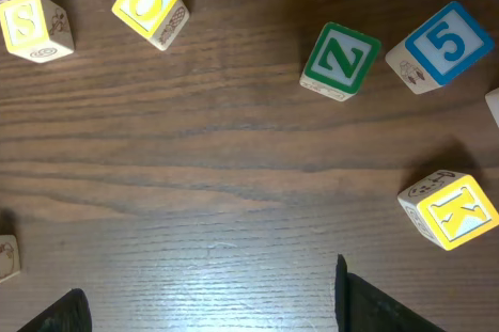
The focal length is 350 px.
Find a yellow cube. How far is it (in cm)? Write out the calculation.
Position in the image: (33, 19)
Opposite edges: (4, 36), (68, 20)
Apparent size = sqrt((68 - 4)^2 + (36 - 20)^2) = 66 px
Real size ≈ 4.1 cm
Depth = focal length * real size / apparent size = 350 * 4.1 / 66 = 21.7 cm
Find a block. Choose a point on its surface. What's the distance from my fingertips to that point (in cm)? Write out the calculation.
Where the fingertips would meet: pixel (202, 312), depth ≈ 9.5 cm
Block: pixel (452, 212), depth ≈ 17.7 cm
Ahead = object depth - fingertip depth = 17.7 - 9.5 = 8.2 cm
Right of the fingertips ≈ 12.9 cm
Down from the fingertips ≈ -2.1 cm
Straight-line distance = sqrt(ahead^2 + right^2 + down^2) = sqrt(8.2^2 + 12.9^2 + (-2.1)^2) = 15.4 cm
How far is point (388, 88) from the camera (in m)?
0.204
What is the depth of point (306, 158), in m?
0.217
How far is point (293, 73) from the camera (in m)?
0.213
